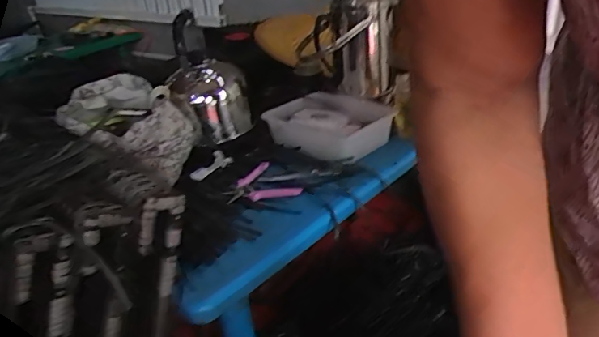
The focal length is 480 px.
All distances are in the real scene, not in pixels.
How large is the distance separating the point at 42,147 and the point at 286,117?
0.546 meters

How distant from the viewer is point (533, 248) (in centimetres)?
29.2

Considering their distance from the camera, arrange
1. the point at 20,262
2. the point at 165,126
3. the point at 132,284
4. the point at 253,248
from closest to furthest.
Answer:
the point at 20,262 < the point at 132,284 < the point at 253,248 < the point at 165,126

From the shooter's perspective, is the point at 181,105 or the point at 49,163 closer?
the point at 49,163

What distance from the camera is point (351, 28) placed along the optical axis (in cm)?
111.5

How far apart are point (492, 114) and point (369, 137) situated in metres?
0.758

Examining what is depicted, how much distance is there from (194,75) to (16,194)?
51.9 cm

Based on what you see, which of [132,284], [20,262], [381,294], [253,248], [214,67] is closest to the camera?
[20,262]

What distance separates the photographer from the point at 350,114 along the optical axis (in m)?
1.222

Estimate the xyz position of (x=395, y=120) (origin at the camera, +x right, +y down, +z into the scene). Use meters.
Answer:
(0.220, -0.110, 1.096)

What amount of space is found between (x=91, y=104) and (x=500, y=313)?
986 mm

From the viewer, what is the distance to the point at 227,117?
1318mm

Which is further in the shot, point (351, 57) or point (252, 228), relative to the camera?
point (351, 57)

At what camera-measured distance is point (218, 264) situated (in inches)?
30.09

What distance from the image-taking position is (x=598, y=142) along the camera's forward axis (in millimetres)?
321

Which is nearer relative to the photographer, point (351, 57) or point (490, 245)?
point (490, 245)

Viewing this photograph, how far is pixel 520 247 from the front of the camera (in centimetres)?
28.8

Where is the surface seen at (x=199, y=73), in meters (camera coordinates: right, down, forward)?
(-0.232, -0.220, 1.108)

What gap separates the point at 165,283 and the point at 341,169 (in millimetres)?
448

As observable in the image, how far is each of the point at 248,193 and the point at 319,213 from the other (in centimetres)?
17.0

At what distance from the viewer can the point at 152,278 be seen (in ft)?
2.324

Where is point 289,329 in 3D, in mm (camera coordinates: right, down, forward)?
(-28, 448, 1334)

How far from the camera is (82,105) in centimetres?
102.9
